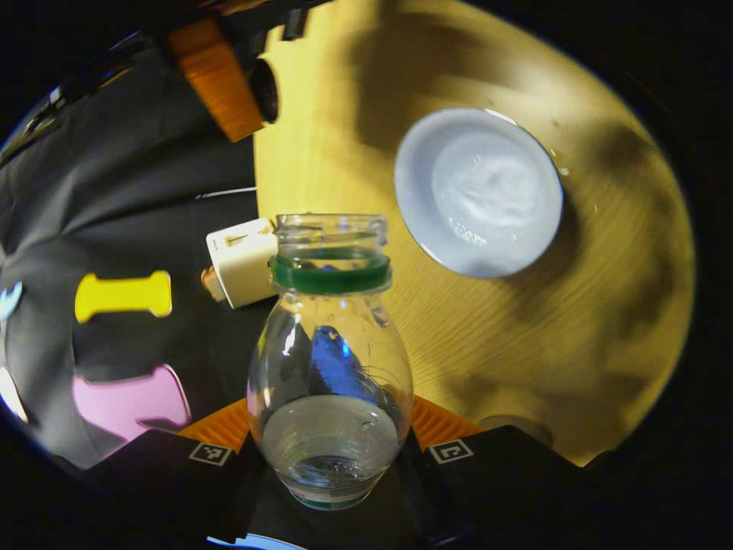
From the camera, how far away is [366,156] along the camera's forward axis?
21.5 cm

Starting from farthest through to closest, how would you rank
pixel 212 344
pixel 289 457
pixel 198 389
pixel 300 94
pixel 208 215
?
pixel 208 215, pixel 212 344, pixel 198 389, pixel 300 94, pixel 289 457

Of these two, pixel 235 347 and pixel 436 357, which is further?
pixel 235 347

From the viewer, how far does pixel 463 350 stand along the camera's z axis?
215mm

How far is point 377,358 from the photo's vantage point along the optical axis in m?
0.08

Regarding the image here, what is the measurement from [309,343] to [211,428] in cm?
6.8

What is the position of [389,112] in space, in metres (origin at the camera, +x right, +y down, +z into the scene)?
(0.025, -0.152, 0.160)

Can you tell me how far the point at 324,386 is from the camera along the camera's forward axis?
75 mm

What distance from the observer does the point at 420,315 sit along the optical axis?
0.841 ft

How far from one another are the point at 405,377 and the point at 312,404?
0.04 m

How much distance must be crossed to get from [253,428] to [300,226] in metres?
0.09

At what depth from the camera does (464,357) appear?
21.7 centimetres

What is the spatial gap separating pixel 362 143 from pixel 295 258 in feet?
0.64

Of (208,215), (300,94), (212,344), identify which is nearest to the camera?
(300,94)

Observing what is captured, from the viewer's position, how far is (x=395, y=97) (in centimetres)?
14.4

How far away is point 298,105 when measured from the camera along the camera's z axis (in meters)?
0.25

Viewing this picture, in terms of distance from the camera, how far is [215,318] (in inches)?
17.58

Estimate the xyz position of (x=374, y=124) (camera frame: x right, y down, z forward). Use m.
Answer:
(0.013, -0.152, 0.181)

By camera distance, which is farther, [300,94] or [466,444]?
[300,94]

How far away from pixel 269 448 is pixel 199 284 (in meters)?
0.52

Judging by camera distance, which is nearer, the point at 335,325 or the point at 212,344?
the point at 335,325

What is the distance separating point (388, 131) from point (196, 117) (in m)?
0.76

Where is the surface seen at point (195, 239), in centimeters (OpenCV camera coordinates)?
(-41.5, -10.3, 48.6)
